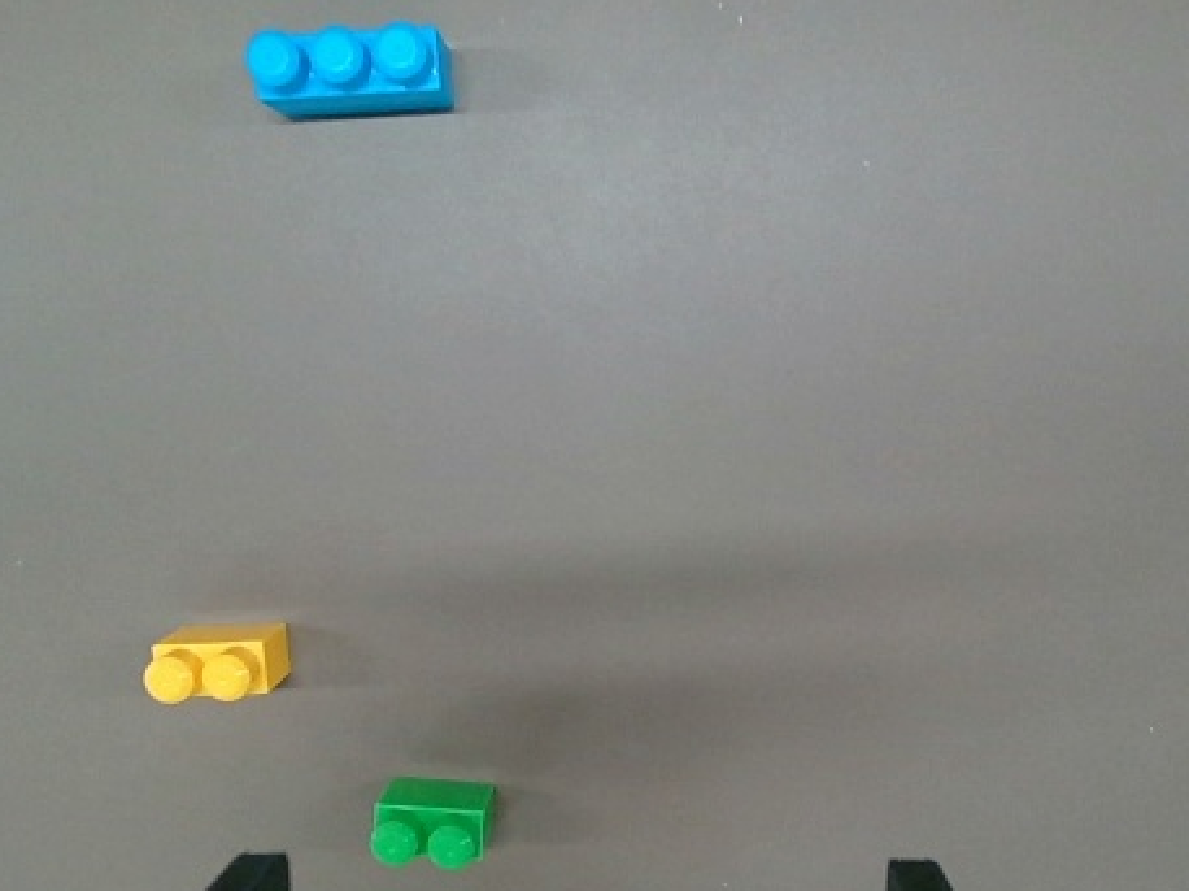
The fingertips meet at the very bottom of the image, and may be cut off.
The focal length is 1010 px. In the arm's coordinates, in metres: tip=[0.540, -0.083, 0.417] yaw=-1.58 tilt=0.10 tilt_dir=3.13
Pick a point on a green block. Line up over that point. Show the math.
Green block: pixel (427, 814)
Going straight down, the gripper lands at: (639, 472)
Gap right in the image ≈ -0.125 m
Gap up in the image ≈ -0.186 m
Image right, in the arm's axes = (cos(yaw), sin(yaw)) = (cos(-1.58), sin(-1.58)) = (-0.009, -1.000)
Image up, in the arm's axes = (-sin(yaw), cos(yaw)) = (1.000, -0.009)
Move = gap right * image right + gap up * image up = -0.125 * (-0.009, -1.000) + (-0.186) * (1.000, -0.009) = (-0.185, 0.127) m
Goal = tip + move = (0.540, -0.083) + (-0.185, 0.127) = (0.355, 0.044) m
Length of the move = sqrt((-0.185)^2 + 0.127^2) = 0.224 m
Lined up before moving (within 0.02 m)? 0.224 >= 0.02, so no
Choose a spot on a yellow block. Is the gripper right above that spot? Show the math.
Yellow block: pixel (219, 658)
Going straight down, the gripper lands at: (639, 472)
Gap right in the image ≈ -0.231 m
Gap up in the image ≈ -0.089 m
Image right, in the arm's axes = (cos(yaw), sin(yaw)) = (cos(-1.58), sin(-1.58)) = (-0.009, -1.000)
Image up, in the arm's axes = (-sin(yaw), cos(yaw)) = (1.000, -0.009)
Move = gap right * image right + gap up * image up = -0.231 * (-0.009, -1.000) + (-0.089) * (1.000, -0.009) = (-0.087, 0.232) m
Goal = tip + move = (0.540, -0.083) + (-0.087, 0.232) = (0.453, 0.149) m
Length of the move = sqrt((-0.087)^2 + 0.232^2) = 0.248 m
Lined up (within 0.02 m)? 0.248 >= 0.02, so no
